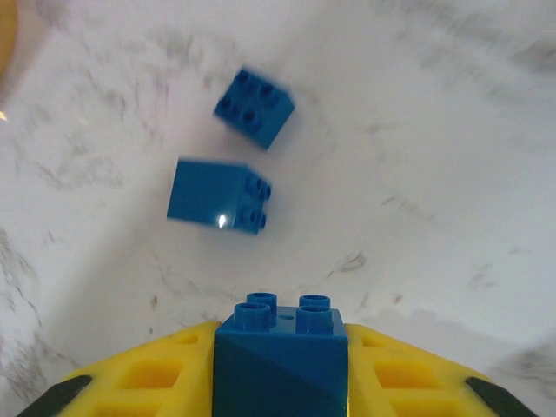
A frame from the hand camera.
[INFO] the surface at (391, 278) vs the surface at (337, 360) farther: surface at (391, 278)
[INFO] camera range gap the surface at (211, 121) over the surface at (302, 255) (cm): 2.8
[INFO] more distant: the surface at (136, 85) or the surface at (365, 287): surface at (136, 85)
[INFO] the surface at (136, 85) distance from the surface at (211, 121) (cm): 6.5
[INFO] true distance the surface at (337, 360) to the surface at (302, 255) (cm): 10.5
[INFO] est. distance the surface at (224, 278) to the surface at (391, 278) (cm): 8.8
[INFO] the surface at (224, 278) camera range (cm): 19.0
